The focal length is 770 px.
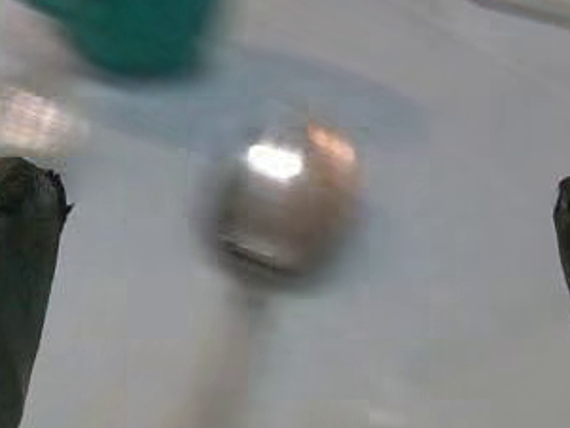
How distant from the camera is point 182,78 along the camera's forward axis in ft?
1.04

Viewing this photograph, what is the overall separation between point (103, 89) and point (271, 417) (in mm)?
167

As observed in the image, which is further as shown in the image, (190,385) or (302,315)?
(302,315)

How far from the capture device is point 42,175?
9.2cm

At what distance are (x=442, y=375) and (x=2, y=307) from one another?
139 mm

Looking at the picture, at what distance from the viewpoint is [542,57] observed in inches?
17.50

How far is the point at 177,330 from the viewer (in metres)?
0.19

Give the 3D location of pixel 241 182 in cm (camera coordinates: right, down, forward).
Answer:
(-1.3, -0.9, 22.3)

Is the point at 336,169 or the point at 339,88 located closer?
the point at 336,169

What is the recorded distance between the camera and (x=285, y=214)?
214 mm

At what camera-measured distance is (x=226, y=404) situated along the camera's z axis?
0.17 m

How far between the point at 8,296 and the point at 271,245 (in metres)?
0.13

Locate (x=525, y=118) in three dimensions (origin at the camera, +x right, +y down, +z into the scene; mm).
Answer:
(110, -44, 356)

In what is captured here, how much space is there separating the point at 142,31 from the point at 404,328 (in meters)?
0.15

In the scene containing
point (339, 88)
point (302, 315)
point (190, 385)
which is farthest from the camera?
point (339, 88)

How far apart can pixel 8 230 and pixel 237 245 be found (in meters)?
0.14

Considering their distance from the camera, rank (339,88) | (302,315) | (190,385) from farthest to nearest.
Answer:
1. (339,88)
2. (302,315)
3. (190,385)

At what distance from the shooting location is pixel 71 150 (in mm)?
250

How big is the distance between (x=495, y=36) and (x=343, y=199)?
0.28 m

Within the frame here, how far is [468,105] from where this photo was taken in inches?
13.99

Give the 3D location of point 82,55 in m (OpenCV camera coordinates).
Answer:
(-0.081, -0.063, 0.299)

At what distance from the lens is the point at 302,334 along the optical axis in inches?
7.77
